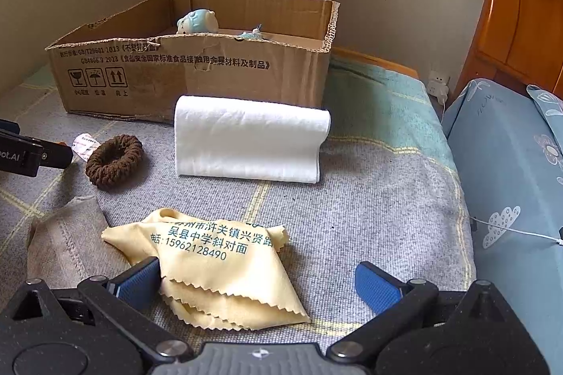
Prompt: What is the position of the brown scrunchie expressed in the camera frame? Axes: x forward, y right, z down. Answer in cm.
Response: 17.8, -10.1, -1.6

